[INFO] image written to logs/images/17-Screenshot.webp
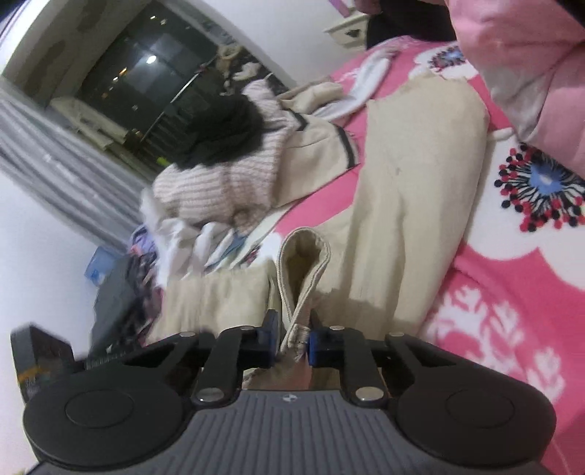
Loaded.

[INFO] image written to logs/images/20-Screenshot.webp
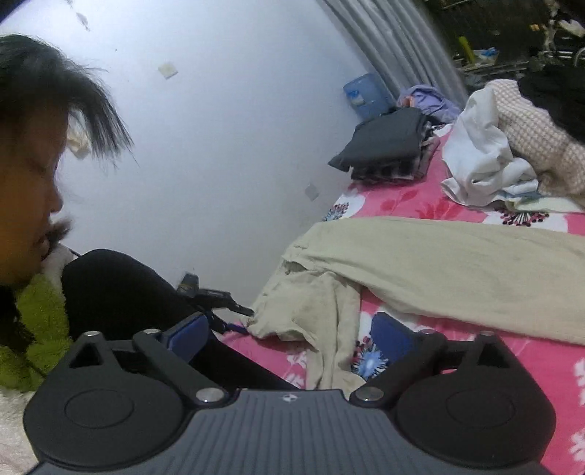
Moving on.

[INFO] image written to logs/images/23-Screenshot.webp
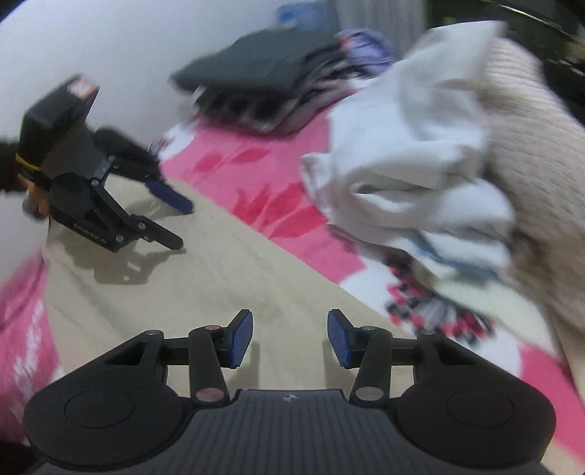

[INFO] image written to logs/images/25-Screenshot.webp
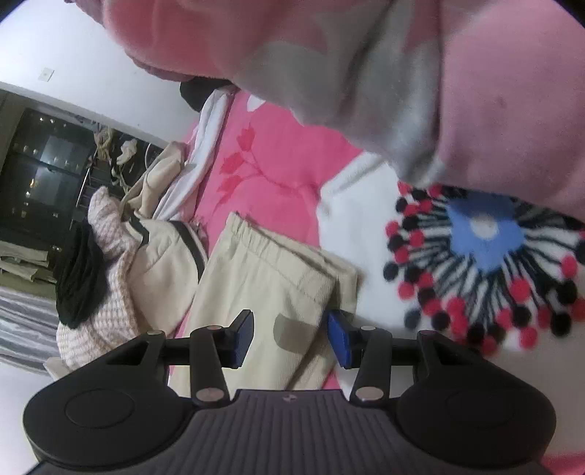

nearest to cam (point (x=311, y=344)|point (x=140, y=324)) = point (x=311, y=344)
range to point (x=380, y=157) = 0.16 m
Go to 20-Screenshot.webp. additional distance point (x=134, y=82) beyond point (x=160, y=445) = 0.94 m
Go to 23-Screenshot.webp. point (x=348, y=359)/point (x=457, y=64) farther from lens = point (x=457, y=64)
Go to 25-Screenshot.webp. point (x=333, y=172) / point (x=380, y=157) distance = 0.04 m
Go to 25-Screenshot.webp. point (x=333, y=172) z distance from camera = 0.20 m
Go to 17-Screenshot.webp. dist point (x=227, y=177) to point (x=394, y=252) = 0.32 m
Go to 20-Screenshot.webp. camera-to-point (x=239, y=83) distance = 1.28 m
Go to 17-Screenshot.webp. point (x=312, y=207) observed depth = 0.42 m
